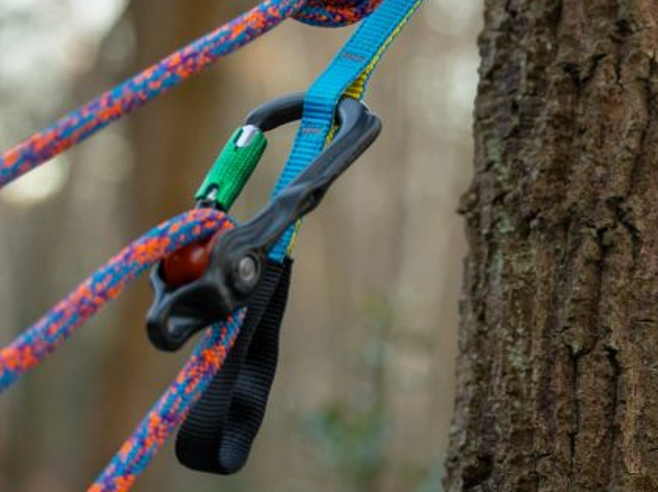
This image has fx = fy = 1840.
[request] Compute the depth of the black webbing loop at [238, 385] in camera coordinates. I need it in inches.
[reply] Approx. 42.2 inches.
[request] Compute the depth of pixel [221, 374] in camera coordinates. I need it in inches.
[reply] Approx. 41.1 inches.
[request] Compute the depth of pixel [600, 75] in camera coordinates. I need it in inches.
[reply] Approx. 49.9 inches.
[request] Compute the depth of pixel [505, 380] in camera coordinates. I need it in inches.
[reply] Approx. 49.7 inches.
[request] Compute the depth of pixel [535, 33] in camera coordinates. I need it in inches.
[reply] Approx. 51.4 inches.
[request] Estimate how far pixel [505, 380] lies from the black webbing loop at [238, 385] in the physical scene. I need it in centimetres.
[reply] Approx. 24.6 centimetres.
